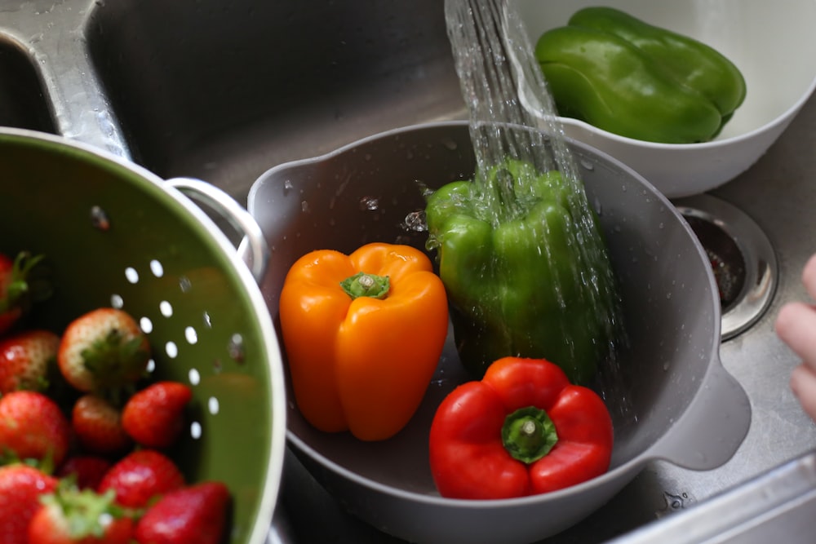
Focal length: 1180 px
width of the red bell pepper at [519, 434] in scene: 8.6cm
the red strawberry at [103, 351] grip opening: 3.4cm
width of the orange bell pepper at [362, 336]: 8.0cm
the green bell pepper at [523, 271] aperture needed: 8.7cm
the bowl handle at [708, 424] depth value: 51.0cm
